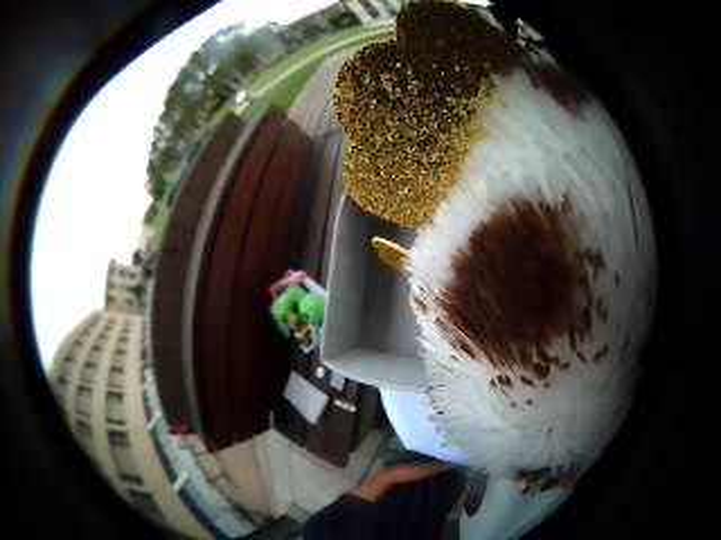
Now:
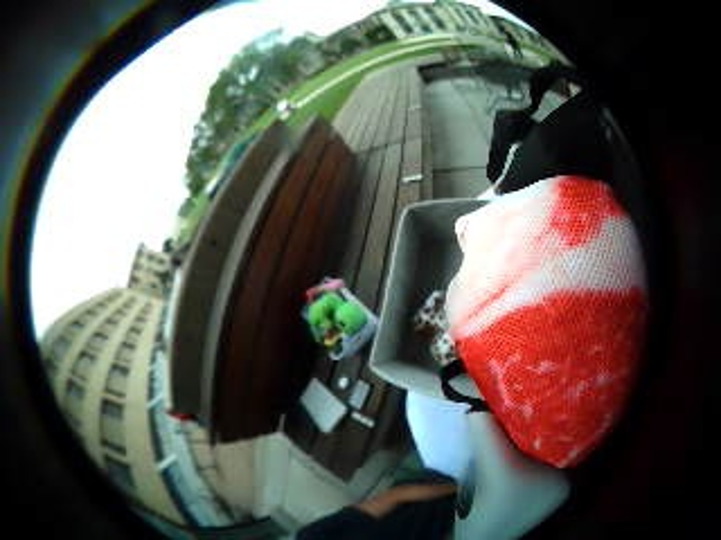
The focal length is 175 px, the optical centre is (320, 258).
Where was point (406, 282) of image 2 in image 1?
[353, 273]
